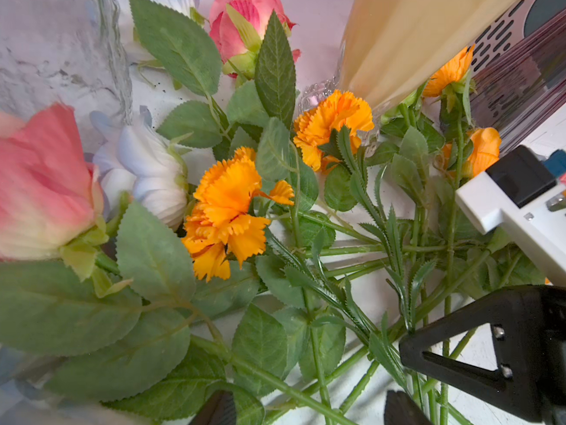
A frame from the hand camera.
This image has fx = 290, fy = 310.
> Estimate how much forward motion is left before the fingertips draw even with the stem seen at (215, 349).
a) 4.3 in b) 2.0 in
b
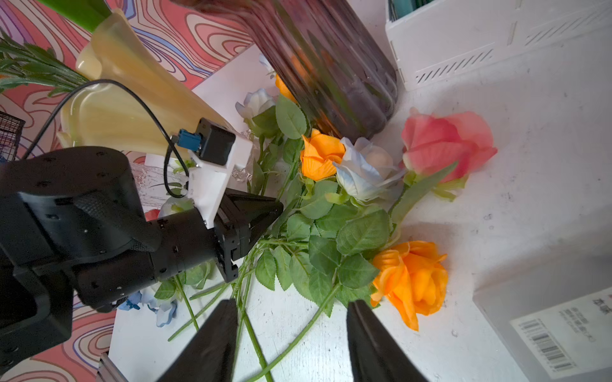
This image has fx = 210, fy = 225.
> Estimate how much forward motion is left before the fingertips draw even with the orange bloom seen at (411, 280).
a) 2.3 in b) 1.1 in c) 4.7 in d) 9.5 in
a
